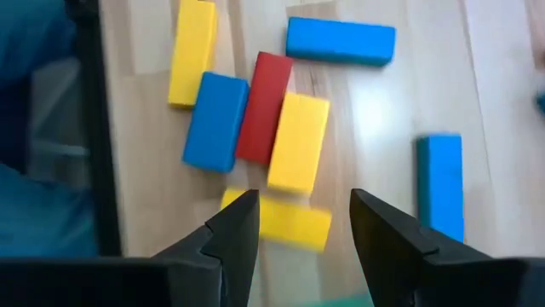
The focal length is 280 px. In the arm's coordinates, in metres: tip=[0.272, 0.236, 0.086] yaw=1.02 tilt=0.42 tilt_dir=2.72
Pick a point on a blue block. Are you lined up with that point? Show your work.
Blue block: at (218, 113)
Where the gripper would land: (299, 191)
Offset right in the picture: about -0.052 m
Offset up in the picture: about 0.049 m
Picture right, in the arm's axes = (cos(yaw), sin(yaw)) = (cos(1.02), sin(1.02)) = (0.523, 0.852)
Picture up, in the arm's axes = (-sin(yaw), cos(yaw)) = (-0.852, 0.523)
Move = offset right * picture right + offset up * picture up = -0.052 * (0.523, 0.852) + 0.049 * (-0.852, 0.523) = (-0.069, -0.019) m
Target = tip + move = (0.272, 0.236) + (-0.069, -0.019) = (0.203, 0.217) m
Distance to move = sqrt((-0.069)^2 + (-0.019)^2) = 0.072 m
Lined up (within 0.02 m)? 0.072 >= 0.02, so no
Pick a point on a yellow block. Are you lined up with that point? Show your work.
Yellow block: at (197, 15)
Where the gripper would land: (299, 191)
Offset right in the picture: about -0.070 m
Offset up in the picture: about 0.120 m
Picture right, in the arm's axes = (cos(yaw), sin(yaw)) = (cos(1.02), sin(1.02)) = (0.523, 0.852)
Picture up, in the arm's axes = (-sin(yaw), cos(yaw)) = (-0.852, 0.523)
Move = offset right * picture right + offset up * picture up = -0.070 * (0.523, 0.852) + 0.120 * (-0.852, 0.523) = (-0.139, 0.003) m
Target = tip + move = (0.272, 0.236) + (-0.139, 0.003) = (0.133, 0.239) m
Distance to move = sqrt((-0.139)^2 + 0.003^2) = 0.139 m
Lined up (within 0.02 m)? 0.139 >= 0.02, so no
